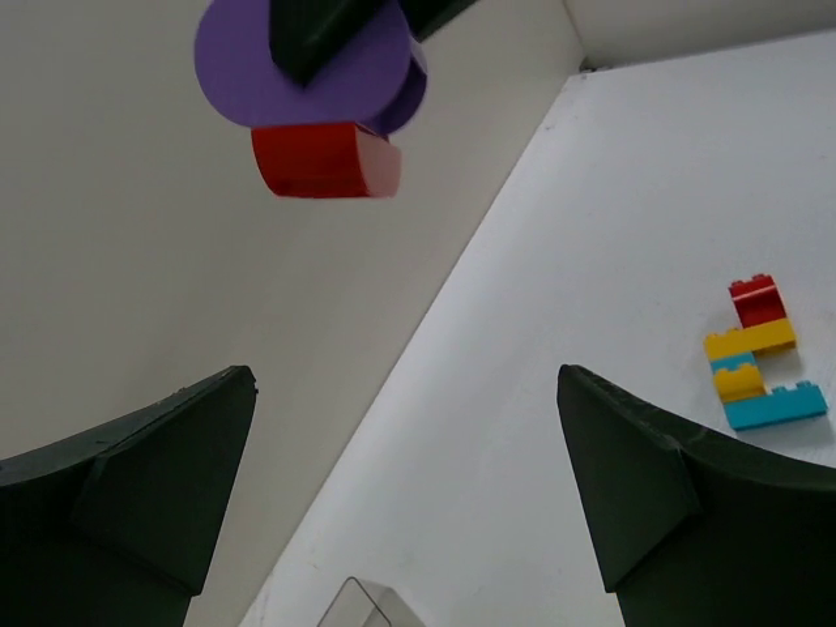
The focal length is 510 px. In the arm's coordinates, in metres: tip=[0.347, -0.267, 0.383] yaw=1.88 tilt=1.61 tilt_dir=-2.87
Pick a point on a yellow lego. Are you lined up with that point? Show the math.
Yellow lego: at (773, 336)
Where the gripper would land if lowered straight down: (711, 611)
Gap right in the picture ≈ 0.121 m
Gap up in the picture ≈ 0.170 m
Picture right, in the arm's axes = (cos(yaw), sin(yaw)) = (cos(1.88), sin(1.88)) = (-0.304, 0.953)
Picture up, in the arm's axes = (-sin(yaw), cos(yaw)) = (-0.953, -0.304)
Move = gap right × picture right + gap up × picture up = 0.121 × (-0.304, 0.953) + 0.170 × (-0.953, -0.304) = (-0.199, 0.064) m
New position = tip + move = (0.347, -0.267) + (-0.199, 0.064) = (0.148, -0.203) m
Length of the move = √((-0.199)² + 0.064²) = 0.209 m
Lined up (within 0.02 m)? 0.209 ≥ 0.02, so no
